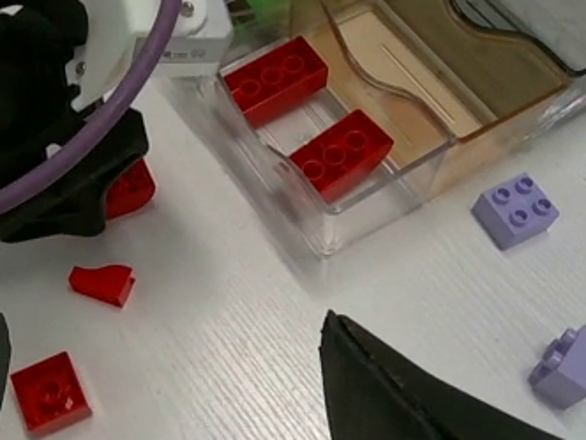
**Question:** If the right half of the photo were blacked out, could you still see the small red lego seen at (48, 389)?
**Answer:** Yes

**Question:** If this photo were mirrored horizontally, would the lilac brick seen at (574, 363) appear to the right or left of the small red lego seen at (48, 389)?
**Answer:** Left

**Question:** Suppose the picture is shown in a mirror. Does the lilac brick seen at (574, 363) then appear on the left?
**Answer:** Yes

